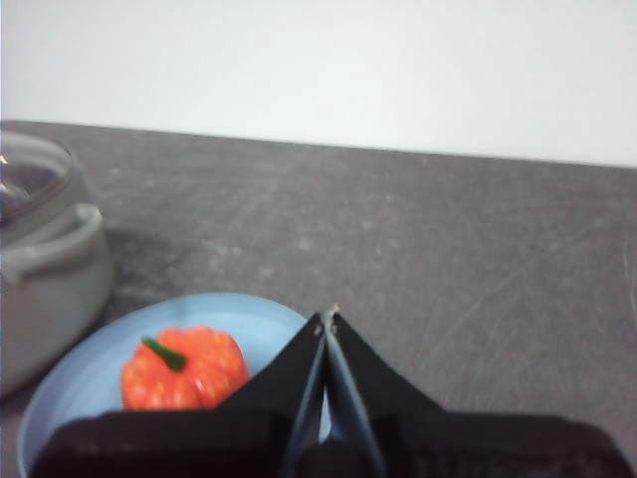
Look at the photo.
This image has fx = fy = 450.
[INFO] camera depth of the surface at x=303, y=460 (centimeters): 7.3
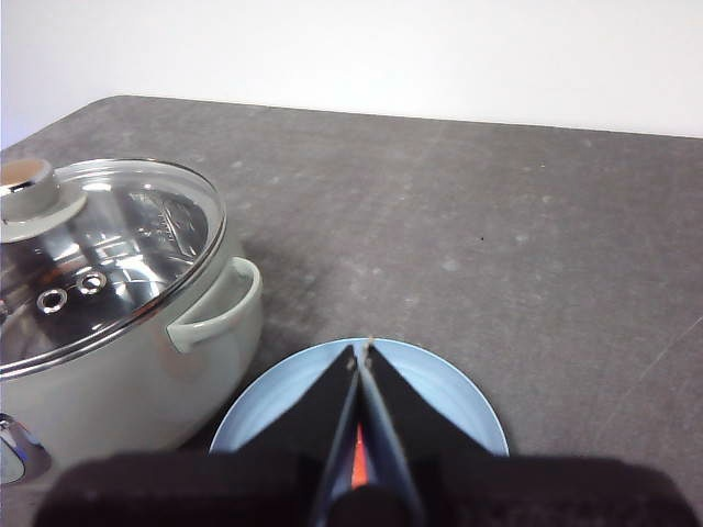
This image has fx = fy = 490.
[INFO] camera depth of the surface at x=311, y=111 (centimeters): 84.0
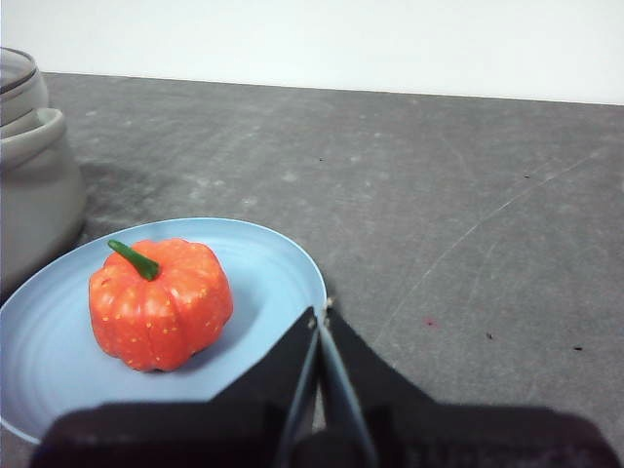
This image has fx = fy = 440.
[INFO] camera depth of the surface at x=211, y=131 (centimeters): 59.0
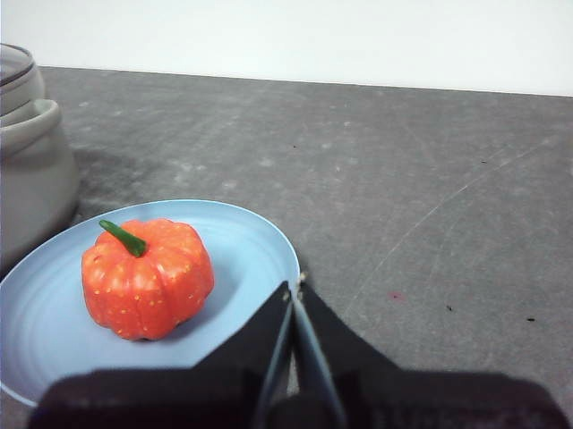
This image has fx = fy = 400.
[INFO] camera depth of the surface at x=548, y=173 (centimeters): 44.3
